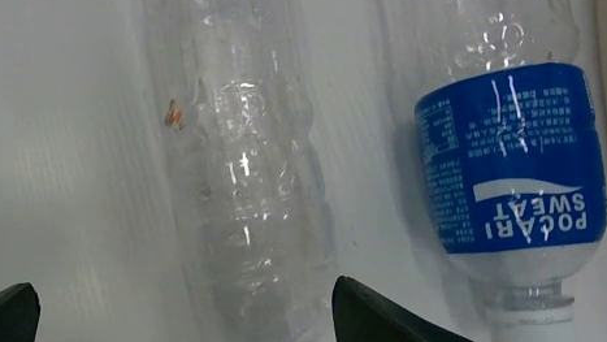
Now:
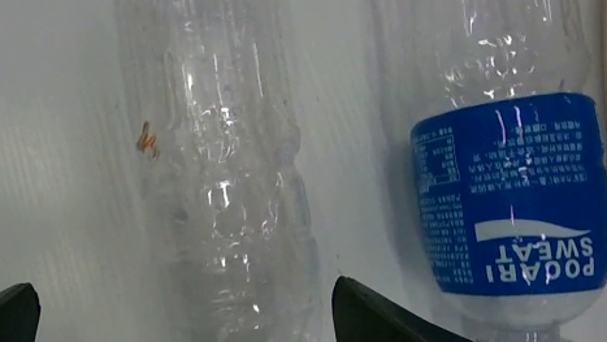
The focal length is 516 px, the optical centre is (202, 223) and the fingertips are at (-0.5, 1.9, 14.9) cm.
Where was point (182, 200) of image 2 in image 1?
[206, 168]
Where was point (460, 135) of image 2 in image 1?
[457, 106]
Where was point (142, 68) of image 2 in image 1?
[168, 52]
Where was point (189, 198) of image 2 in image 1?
[212, 165]
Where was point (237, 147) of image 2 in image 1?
[255, 118]
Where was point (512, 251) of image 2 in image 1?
[508, 208]
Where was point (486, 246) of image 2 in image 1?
[485, 205]
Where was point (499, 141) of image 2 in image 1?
[493, 108]
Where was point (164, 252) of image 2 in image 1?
[189, 217]
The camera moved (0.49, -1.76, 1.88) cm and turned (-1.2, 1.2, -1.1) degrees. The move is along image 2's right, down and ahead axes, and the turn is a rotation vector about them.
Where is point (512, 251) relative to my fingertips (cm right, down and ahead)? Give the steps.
Same point in image 1: (508, 208)
Lens distortion: small
With the camera's turn undone = (508, 208) rotated by (1.2, -1.2, 1.1) degrees = (494, 203)
Parallax in y = 203 - 251 = -48 px
Pixels from centre = 203 - 223 = -20 px
Depth = (focal length × move down - pixels from centre × move ahead) / parallax = (516 × (-1.76) - (-20) × 1.88) / (-48) = (-908.16 - (-37.6)) / (-48) = -870.56 / (-48) = 18.1 cm
Right of the camera = (x - centre x) × depth / focal length = (512 - 202) × 18.1 / 516 = 10.9 cm
Down from the camera = (y - centre y) × depth / focal length = (251 - 223) × 18.1 / 516 = 1.0 cm
Offset = (right, down, depth) - fingertips = (10.9, 1.0, 18.1) - (-0.5, 1.9, 14.9) = (11.4, -0.9, 3.2) cm
Between the fingers? no
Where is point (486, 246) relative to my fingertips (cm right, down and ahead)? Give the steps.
Same point in image 1: (485, 205)
Lens distortion: small
With the camera's turn undone = (485, 205) rotated by (1.2, -1.2, 1.1) degrees = (472, 200)
Parallax in y = 200 - 246 = -46 px
Pixels from centre = 200 - 223 = -23 px
Depth = (focal length × move down - pixels from centre × move ahead) / parallax = (516 × (-1.76) - (-23) × 1.88) / (-46) = (-908.16 - (-43.24)) / (-46) = -864.92 / (-46) = 18.8 cm
Right of the camera ≈ 10.5 cm
Down from the camera ≈ 0.8 cm
Offset = (right, down, depth) - fingertips = (10.5, 0.8, 18.8) - (-0.5, 1.9, 14.9) = (11.0, -1.1, 3.9) cm
Between the fingers? no
